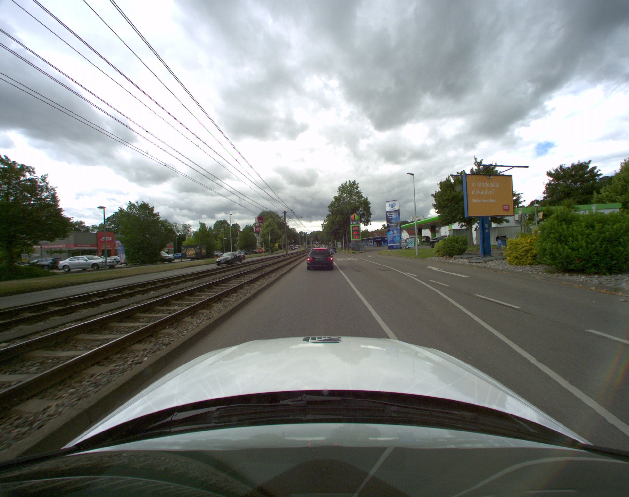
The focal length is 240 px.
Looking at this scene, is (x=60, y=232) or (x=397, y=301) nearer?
(x=397, y=301)

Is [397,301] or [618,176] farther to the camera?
[618,176]

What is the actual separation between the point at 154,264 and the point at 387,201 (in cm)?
3335

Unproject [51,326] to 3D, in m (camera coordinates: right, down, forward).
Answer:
(-5.41, 1.59, 4.76)

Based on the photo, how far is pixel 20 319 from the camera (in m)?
5.12

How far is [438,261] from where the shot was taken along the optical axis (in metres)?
17.3

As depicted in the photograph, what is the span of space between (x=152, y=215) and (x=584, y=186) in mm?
65213

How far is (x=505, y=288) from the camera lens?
299 inches

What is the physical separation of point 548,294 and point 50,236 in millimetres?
32214

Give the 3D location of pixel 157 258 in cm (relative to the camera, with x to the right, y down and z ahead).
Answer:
(-2162, 154, 3148)

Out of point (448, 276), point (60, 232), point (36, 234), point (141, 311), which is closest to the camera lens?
point (141, 311)

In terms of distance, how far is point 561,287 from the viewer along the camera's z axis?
23.5ft

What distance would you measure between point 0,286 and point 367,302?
19.9 m

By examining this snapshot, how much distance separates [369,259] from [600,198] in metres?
35.0

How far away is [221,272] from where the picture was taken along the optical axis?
50.7ft

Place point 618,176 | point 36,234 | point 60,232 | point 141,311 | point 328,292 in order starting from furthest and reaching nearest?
point 618,176
point 60,232
point 36,234
point 328,292
point 141,311

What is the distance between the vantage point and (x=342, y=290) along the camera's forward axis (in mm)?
8200

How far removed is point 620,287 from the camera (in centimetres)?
615

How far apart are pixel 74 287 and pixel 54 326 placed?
1314 cm

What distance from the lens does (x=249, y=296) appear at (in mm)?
6910

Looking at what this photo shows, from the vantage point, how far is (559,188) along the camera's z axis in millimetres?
40491

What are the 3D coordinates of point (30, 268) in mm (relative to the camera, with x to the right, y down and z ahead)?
(-21776, 1579, 17767)

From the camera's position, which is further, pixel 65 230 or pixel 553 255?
pixel 65 230
